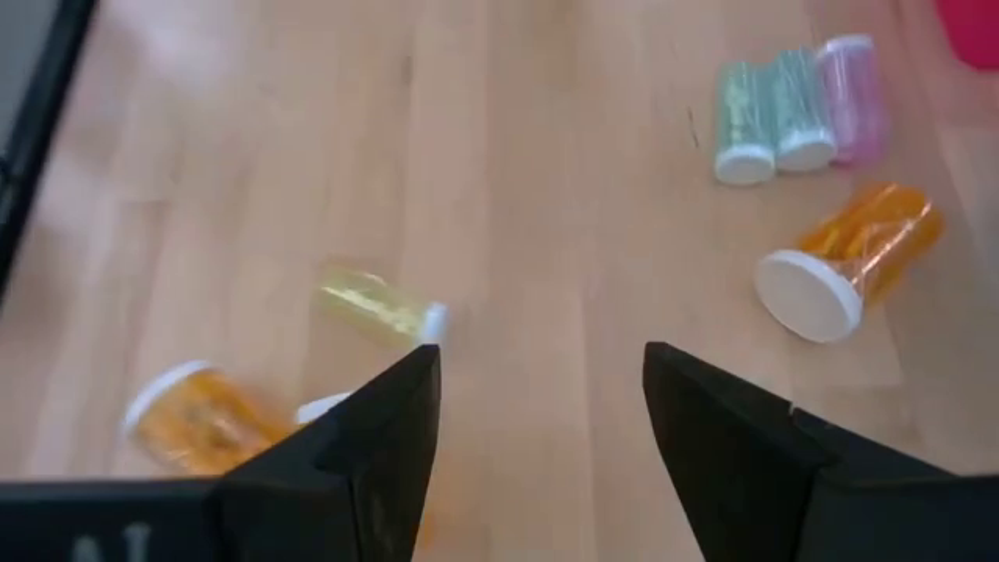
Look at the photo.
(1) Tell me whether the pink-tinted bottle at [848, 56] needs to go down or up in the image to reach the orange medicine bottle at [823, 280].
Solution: down
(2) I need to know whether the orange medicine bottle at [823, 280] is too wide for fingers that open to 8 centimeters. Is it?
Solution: Nope.
